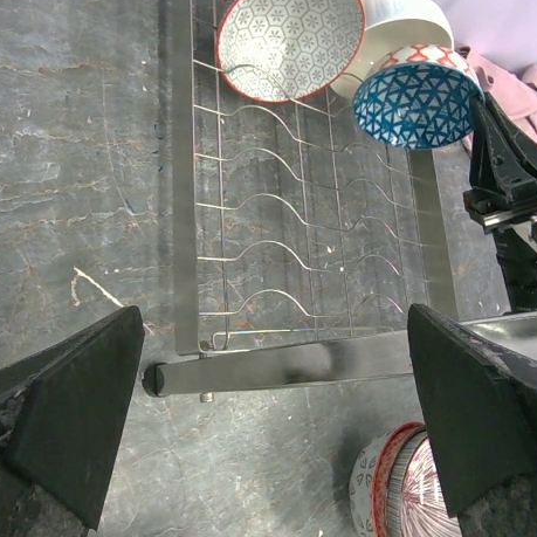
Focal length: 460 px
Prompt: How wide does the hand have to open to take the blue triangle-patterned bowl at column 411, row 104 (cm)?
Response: 9.6 centimeters

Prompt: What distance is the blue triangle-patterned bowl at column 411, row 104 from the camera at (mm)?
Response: 413 millimeters

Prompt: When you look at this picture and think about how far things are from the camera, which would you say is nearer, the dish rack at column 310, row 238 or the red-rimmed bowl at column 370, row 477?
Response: the red-rimmed bowl

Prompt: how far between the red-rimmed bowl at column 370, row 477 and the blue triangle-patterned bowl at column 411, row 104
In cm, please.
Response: 31.8 centimeters

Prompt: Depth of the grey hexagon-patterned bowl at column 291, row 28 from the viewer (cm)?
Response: 37.3 centimeters

